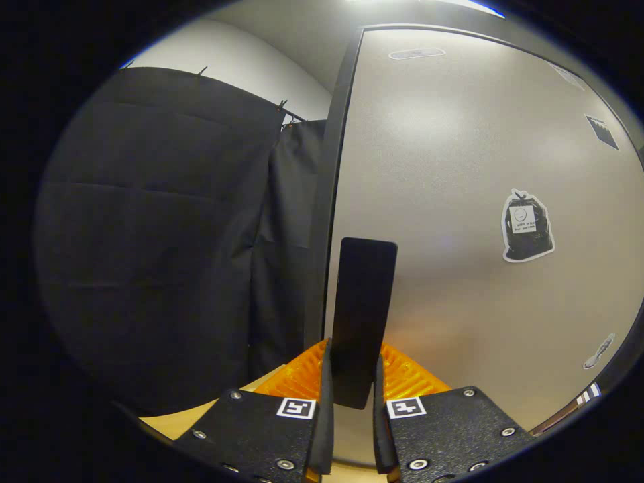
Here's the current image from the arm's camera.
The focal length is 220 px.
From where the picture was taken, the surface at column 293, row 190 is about 93 cm away.
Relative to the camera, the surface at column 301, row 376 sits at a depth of 9 cm.
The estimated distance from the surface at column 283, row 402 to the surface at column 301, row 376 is 3 cm.
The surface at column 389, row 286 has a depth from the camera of 10 cm.
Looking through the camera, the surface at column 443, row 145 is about 11 cm away.
